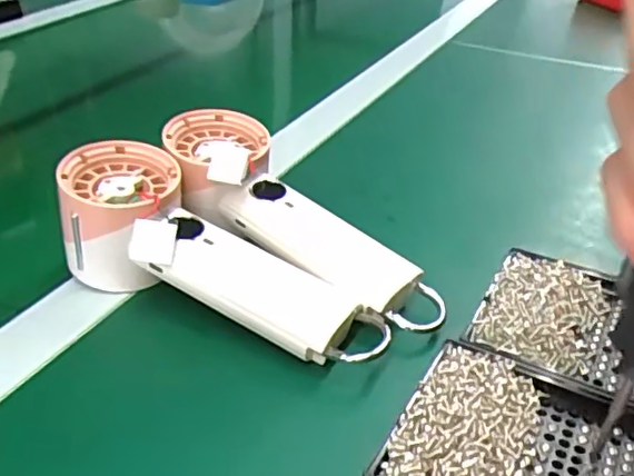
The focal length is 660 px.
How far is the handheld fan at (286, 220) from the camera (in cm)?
36.5
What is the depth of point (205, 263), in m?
0.314
